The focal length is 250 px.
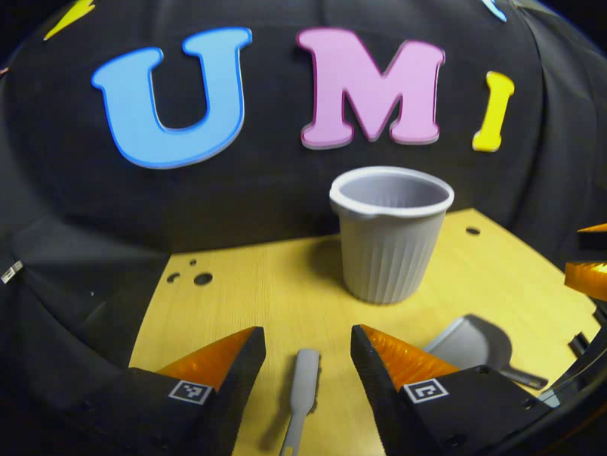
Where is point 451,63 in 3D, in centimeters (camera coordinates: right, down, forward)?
(34.6, -43.5, 35.5)

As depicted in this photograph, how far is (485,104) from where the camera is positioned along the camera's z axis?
1.395 ft

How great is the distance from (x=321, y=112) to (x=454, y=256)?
536 millimetres

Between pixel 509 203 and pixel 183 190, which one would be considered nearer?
pixel 183 190

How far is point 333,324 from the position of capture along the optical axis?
0.444 metres

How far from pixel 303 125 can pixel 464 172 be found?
48.8 centimetres

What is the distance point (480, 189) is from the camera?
0.631 m

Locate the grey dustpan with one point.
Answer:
(472, 347)

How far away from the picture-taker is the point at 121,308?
493 millimetres

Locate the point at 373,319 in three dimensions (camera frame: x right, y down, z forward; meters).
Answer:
(0.140, 0.210, 0.442)

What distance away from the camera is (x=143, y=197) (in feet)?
1.501

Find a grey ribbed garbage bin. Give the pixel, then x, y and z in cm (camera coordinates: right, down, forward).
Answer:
(390,237), at (13.3, 1.6, 35.3)

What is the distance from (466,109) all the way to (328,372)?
2.370 feet

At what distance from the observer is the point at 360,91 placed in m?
0.398

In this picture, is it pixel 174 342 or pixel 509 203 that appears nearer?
pixel 174 342

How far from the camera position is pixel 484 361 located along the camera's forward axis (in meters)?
0.260

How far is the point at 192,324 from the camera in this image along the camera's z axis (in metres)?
0.448

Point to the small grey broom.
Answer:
(299, 407)

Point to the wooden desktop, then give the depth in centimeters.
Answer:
(276,293), 52.7 centimeters

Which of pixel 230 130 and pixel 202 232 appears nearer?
pixel 230 130

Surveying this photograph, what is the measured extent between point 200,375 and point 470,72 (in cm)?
74.7
